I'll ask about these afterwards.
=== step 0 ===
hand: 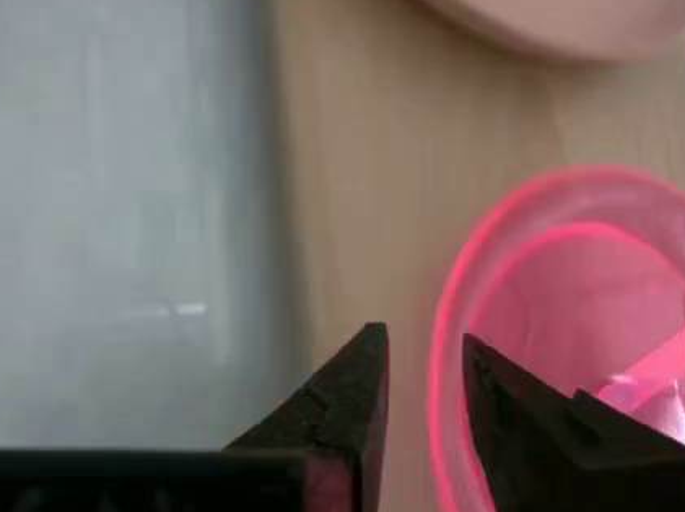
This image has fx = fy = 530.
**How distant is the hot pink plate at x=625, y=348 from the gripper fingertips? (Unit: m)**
The distance from the fingertips to the hot pink plate at x=625, y=348 is 0.105 m.

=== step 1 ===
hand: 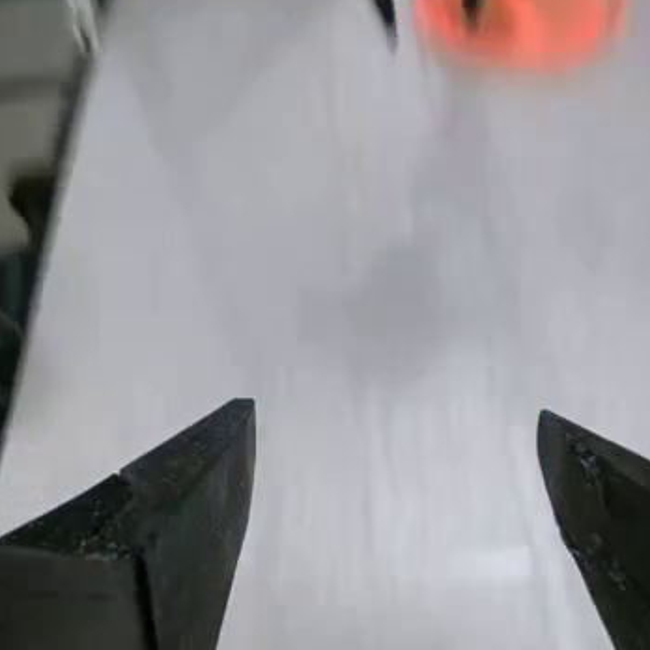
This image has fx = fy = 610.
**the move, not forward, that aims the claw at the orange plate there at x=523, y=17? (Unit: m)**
Lining up the fingers on the orange plate there at x=523, y=17 means moving them 0.134 m right and 0.107 m up.

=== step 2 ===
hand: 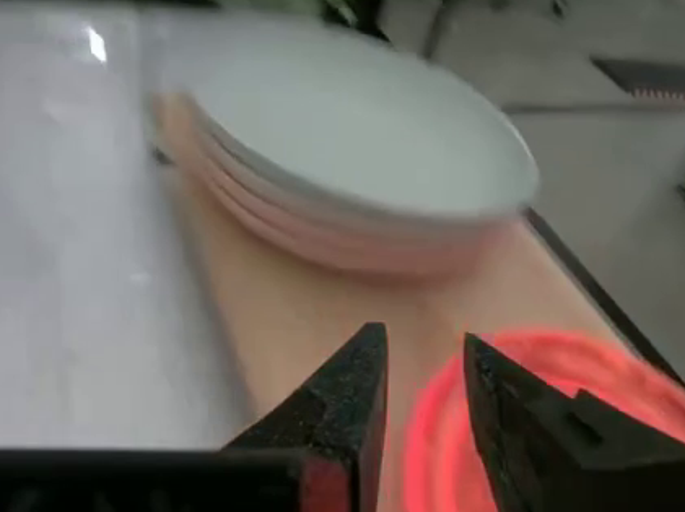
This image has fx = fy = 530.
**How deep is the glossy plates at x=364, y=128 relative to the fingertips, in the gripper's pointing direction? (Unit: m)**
Depth-wise, along the approach, the glossy plates at x=364, y=128 lies in front of the fingers by 0.213 m.

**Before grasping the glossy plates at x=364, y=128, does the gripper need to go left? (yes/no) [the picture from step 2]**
Yes.

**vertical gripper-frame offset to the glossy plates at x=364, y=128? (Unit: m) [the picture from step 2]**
In the gripper frame, the vertical correction needed to align with the glossy plates at x=364, y=128 is 0.016 m up.

